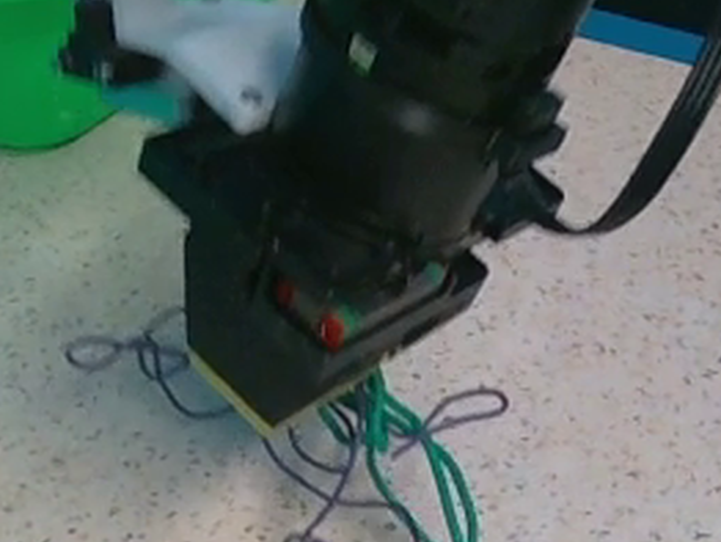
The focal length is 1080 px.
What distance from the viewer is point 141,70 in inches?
11.49

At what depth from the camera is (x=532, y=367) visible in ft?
1.279

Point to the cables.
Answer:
(392, 499)

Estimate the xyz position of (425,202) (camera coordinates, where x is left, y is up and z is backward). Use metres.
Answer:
(-0.015, 0.015, -0.245)

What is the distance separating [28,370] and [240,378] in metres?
0.118

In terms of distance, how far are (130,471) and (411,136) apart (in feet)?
0.555

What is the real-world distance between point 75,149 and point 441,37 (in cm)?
29.4

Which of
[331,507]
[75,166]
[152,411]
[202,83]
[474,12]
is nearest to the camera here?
[474,12]

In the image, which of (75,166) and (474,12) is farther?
(75,166)

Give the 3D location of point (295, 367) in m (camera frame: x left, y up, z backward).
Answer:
(0.015, -0.023, -0.254)

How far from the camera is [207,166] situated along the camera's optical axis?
25.2 centimetres

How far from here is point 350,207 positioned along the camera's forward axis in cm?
24.8

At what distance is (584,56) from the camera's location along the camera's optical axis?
0.567 m

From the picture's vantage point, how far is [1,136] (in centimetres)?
46.6

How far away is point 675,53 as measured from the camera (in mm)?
587

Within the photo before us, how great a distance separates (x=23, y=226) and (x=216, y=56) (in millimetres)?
192

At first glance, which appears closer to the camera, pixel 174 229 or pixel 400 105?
pixel 400 105

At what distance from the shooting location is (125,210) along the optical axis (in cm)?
45.1
